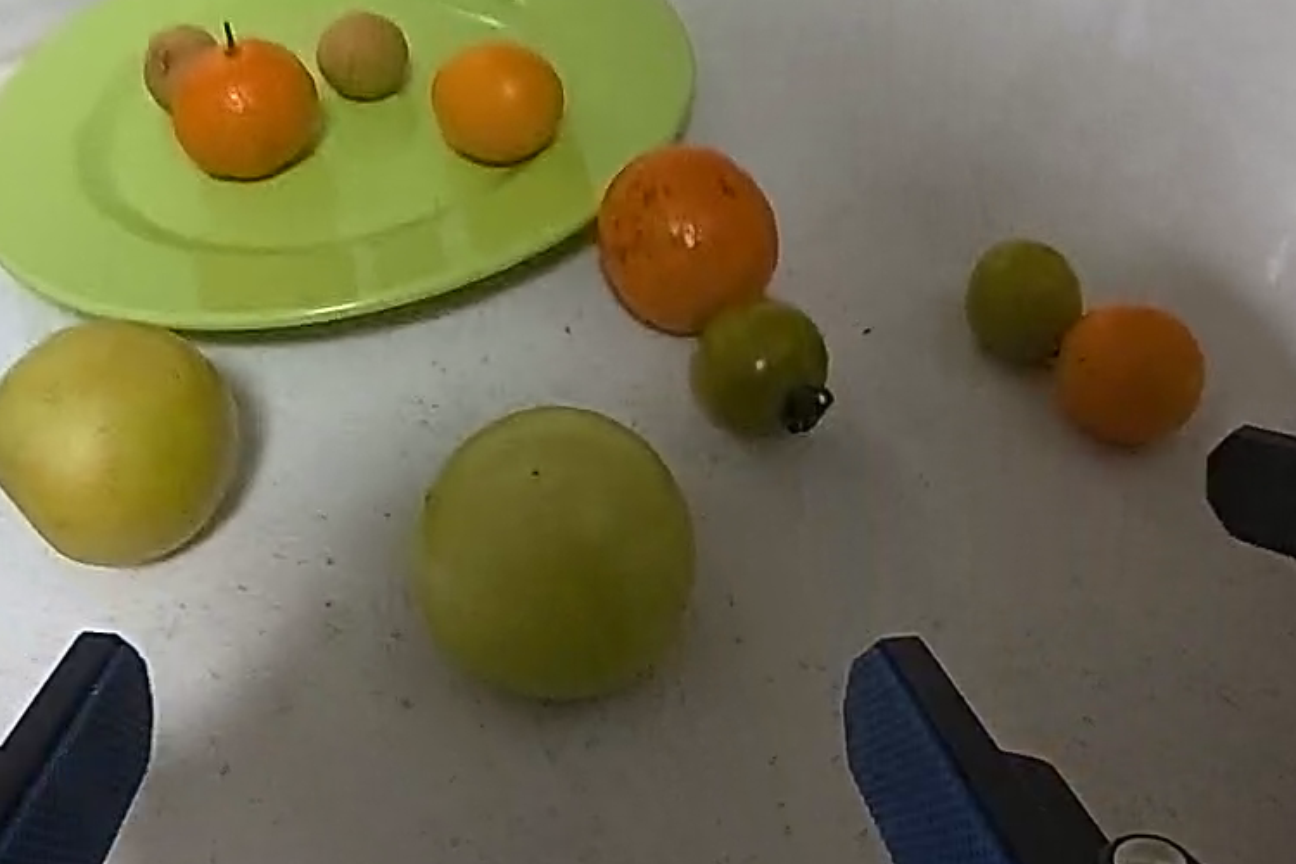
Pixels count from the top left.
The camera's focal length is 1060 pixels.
the big round green fruit at pixel 552,546 is the destination; in depth from the camera, the lime-green plate at pixel 80,187 goes closer
For the big round green fruit at pixel 552,546 versus the lime-green plate at pixel 80,187 in the camera frame, the vertical direction is down.
To place the lime-green plate at pixel 80,187 at the big round green fruit at pixel 552,546, the robot would have to move it horizontally to the right in the image.
